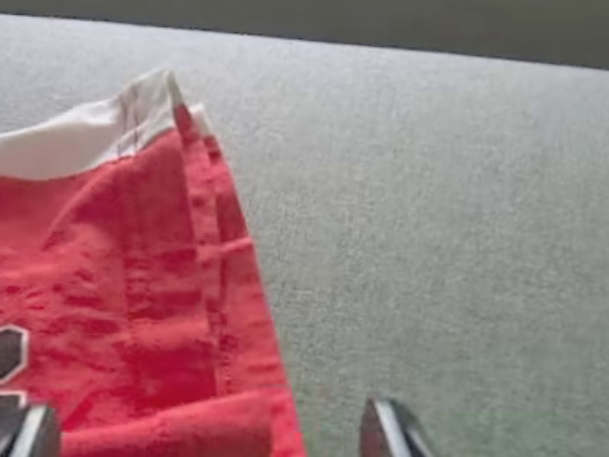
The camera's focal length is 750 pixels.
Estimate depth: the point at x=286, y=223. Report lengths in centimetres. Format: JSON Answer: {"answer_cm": 22.3}
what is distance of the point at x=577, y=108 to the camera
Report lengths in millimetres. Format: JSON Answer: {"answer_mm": 278}
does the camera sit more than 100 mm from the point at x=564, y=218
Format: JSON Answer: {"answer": true}
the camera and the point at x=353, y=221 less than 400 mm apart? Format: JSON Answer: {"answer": true}
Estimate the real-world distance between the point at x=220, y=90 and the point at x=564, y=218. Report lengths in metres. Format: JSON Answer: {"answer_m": 0.122}
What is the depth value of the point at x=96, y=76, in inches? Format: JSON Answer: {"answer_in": 11.1}
